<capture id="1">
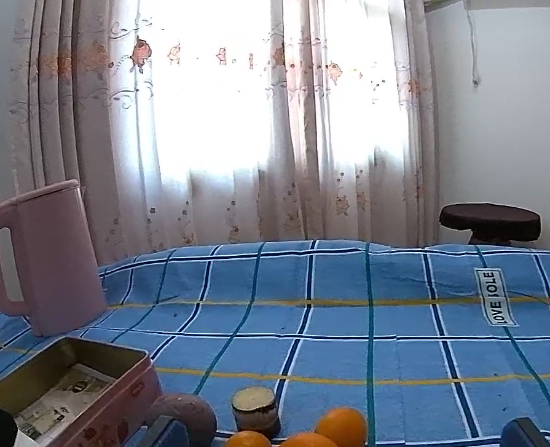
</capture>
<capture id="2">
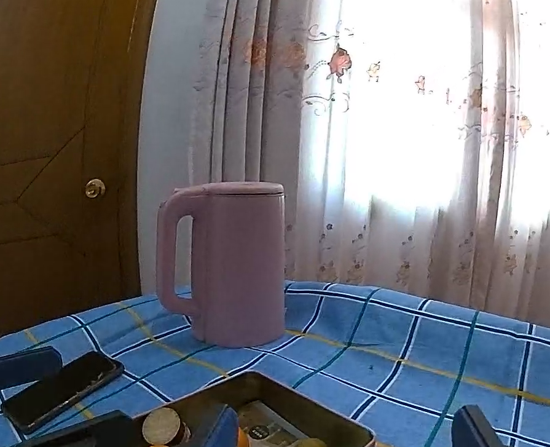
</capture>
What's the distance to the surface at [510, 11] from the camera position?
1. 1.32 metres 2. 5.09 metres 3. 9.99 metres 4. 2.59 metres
1
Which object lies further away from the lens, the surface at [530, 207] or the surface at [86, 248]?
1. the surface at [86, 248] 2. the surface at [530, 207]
2
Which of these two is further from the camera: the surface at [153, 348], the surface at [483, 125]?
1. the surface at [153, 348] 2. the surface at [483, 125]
2
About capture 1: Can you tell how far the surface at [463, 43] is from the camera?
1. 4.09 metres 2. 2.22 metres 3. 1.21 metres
2
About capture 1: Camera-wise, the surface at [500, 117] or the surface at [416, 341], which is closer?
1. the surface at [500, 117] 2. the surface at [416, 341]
2
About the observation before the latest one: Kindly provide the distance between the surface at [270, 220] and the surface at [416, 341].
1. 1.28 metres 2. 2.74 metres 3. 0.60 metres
1
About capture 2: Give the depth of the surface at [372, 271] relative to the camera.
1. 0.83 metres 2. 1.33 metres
2
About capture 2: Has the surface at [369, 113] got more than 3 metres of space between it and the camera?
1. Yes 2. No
2
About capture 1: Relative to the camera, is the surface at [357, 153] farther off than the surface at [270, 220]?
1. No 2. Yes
2
